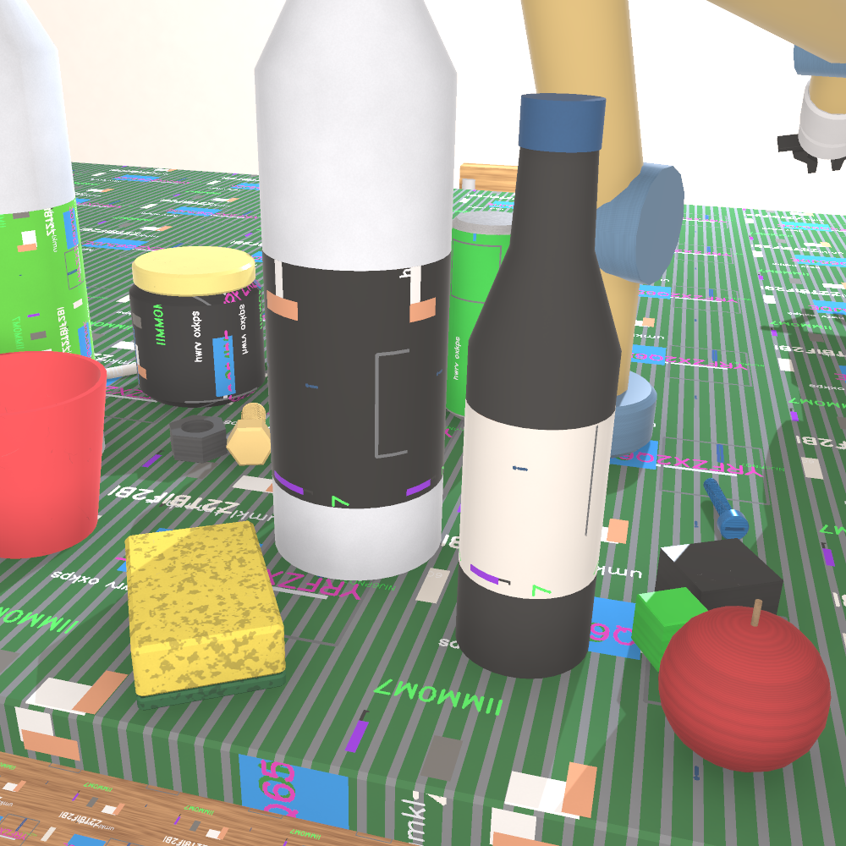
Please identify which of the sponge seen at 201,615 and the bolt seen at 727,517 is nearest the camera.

The sponge is closest.

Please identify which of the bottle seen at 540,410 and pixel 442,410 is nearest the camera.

The bottle seen at 540,410 is closest.

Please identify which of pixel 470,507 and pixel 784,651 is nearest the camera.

Pixel 784,651 is closest.

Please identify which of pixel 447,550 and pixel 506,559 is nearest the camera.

Pixel 506,559 is closest.

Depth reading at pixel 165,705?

That's 38.6 centimeters.

